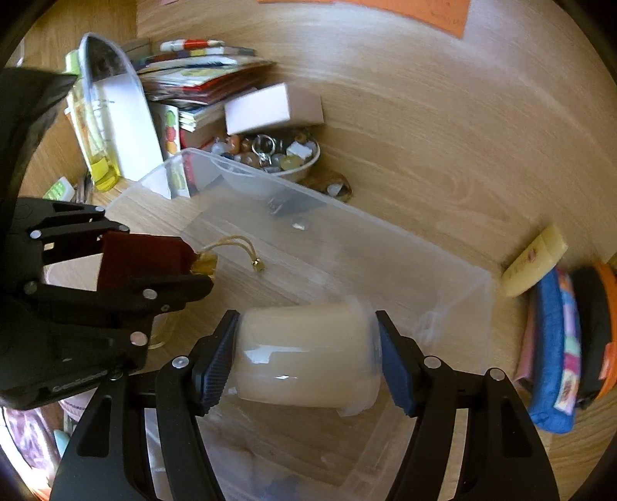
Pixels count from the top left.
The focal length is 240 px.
> If I drew a straight line from the cream cylindrical jar at (305,355) to the bin at (386,224), how long would it be, in cm? Round it.
Close to 9 cm.
> Depth to point (363,221), please. Give it in cm. Round it.
It's 14 cm away.
> Check: the cream cylindrical jar at (305,355) nearer than 6.4 cm to camera?
no
> Can you tell how far point (341,80) is from the camera, in cm? Round it.
19 cm from the camera.
> need distance the pouch at (143,256) to point (417,275)
Give it in cm. Round it.
Straight line: 17 cm.
